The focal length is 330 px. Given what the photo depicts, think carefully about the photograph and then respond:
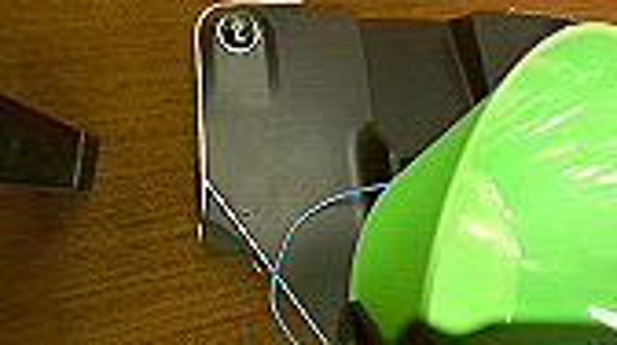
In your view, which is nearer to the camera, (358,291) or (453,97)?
(358,291)

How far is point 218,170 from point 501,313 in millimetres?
313

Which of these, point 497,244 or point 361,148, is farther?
point 361,148

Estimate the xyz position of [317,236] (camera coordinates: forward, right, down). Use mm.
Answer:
(388, 11, 75)

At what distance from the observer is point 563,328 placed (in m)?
0.063

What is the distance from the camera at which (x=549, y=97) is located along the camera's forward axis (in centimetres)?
15.1

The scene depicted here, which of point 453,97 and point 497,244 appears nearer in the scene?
point 497,244

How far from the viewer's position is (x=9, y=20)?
0.623 m

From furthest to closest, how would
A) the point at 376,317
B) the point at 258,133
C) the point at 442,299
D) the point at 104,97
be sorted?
1. the point at 104,97
2. the point at 258,133
3. the point at 442,299
4. the point at 376,317

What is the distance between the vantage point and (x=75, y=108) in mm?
595

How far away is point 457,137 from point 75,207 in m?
0.642

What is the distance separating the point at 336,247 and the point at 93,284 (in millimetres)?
457

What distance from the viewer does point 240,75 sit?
42.7 centimetres

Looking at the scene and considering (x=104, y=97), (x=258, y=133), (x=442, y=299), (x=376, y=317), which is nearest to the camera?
(x=376, y=317)

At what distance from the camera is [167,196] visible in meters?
0.574

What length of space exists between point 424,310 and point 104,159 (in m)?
0.580

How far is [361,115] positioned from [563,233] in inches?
11.64

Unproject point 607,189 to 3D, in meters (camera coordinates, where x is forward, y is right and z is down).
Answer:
(0.160, 0.144, 0.008)

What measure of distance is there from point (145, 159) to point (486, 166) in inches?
20.80

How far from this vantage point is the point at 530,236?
177 mm

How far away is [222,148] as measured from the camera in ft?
1.323

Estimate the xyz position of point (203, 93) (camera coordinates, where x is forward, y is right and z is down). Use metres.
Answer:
(0.417, -0.131, -0.099)

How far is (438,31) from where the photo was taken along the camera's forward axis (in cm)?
60.1
